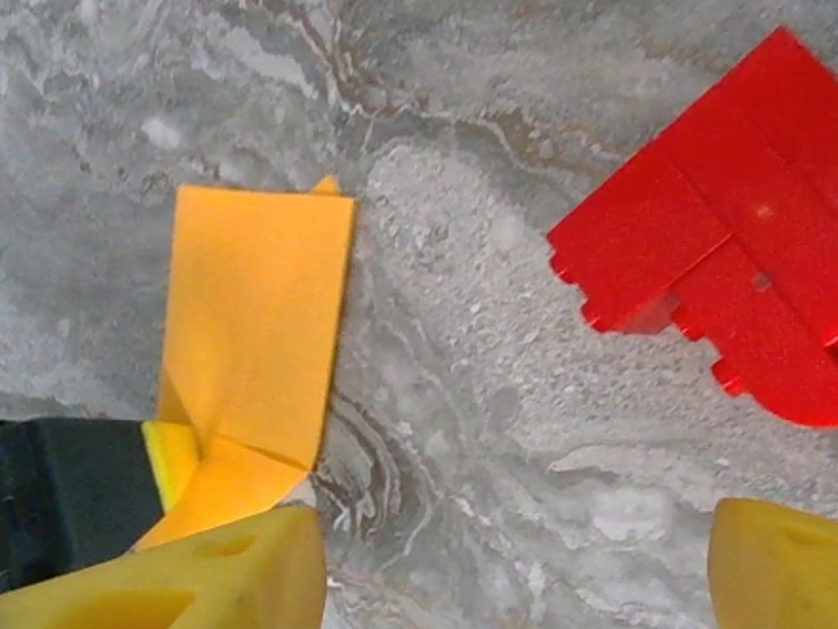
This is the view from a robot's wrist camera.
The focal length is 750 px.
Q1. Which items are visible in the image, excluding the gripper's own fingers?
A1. Folded orange paper, red plastic piece, black-and-yellow object

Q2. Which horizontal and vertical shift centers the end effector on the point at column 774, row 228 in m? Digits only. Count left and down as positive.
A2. (-0.058, -0.008)

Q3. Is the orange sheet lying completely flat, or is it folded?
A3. The orange sheet is folded, with a creased flap at its lower end.

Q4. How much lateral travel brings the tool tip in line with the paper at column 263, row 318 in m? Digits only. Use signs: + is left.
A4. 0.098

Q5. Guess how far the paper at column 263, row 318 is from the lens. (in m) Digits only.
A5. 0.294

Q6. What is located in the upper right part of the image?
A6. It is a flat red plastic piece with small protrusions along one edge.

